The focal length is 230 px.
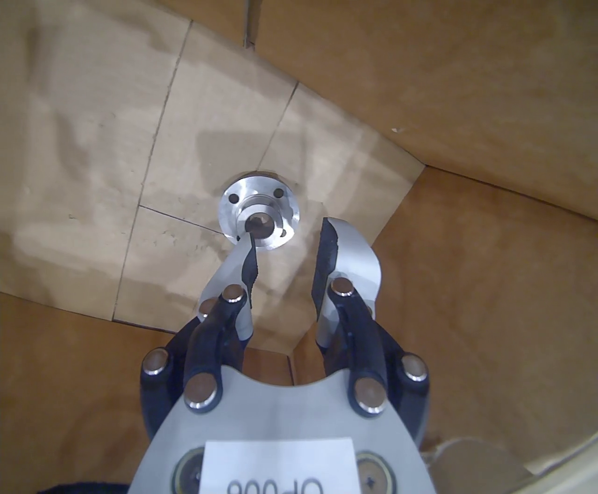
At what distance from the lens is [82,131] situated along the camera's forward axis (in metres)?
0.12

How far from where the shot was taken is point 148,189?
0.466ft

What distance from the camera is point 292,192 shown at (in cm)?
15.8

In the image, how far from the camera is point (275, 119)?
13.5cm

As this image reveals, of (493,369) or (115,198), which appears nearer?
(493,369)

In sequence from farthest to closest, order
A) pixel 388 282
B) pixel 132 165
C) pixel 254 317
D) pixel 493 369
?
1. pixel 254 317
2. pixel 388 282
3. pixel 132 165
4. pixel 493 369

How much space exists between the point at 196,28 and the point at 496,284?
0.20 m

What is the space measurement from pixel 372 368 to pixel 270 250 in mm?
125

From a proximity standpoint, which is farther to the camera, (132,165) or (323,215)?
(323,215)

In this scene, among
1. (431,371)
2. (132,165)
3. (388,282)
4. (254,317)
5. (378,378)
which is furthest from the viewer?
(254,317)

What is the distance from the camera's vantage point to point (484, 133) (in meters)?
0.07

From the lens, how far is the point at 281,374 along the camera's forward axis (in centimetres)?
22.1

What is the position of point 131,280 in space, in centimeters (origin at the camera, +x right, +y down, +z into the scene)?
(-12.1, 3.2, 17.0)

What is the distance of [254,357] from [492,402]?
18.9 centimetres

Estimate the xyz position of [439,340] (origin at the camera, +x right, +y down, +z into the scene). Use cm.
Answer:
(8.1, 5.4, 11.5)

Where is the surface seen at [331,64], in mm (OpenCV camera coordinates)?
(16, -68, 84)

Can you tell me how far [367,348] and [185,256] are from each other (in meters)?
0.14

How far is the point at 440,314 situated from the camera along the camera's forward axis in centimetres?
11.9

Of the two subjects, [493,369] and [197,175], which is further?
[197,175]

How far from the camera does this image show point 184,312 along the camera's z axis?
193 mm

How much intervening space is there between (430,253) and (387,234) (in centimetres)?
4.5

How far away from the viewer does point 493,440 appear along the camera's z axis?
3.14 inches

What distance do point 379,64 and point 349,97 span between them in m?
0.04
